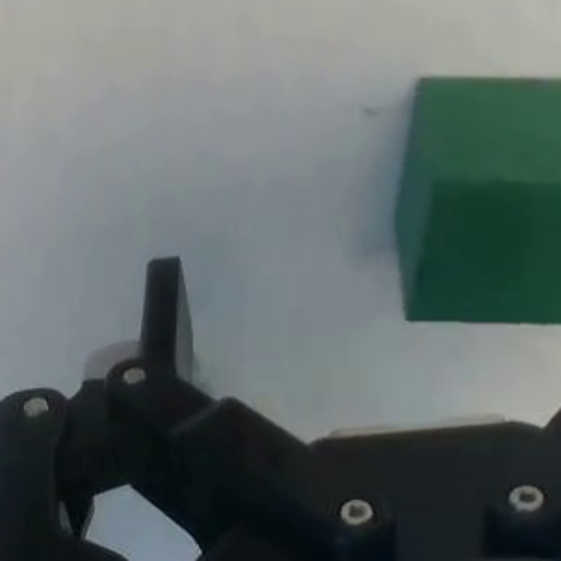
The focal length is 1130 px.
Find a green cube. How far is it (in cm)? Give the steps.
Pixel: (504, 192)
Edges: (506, 321), (511, 78)
Size in pixels = √((511 − 506)² + (321 − 78)²) = 243 px
Real size ≈ 6.7 cm
Distance = focal length × real size / size in pixels = 1130 × 6.7 / 243 = 31.2 cm
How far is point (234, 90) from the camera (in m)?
0.322
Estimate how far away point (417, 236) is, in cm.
30.7
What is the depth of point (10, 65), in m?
0.319
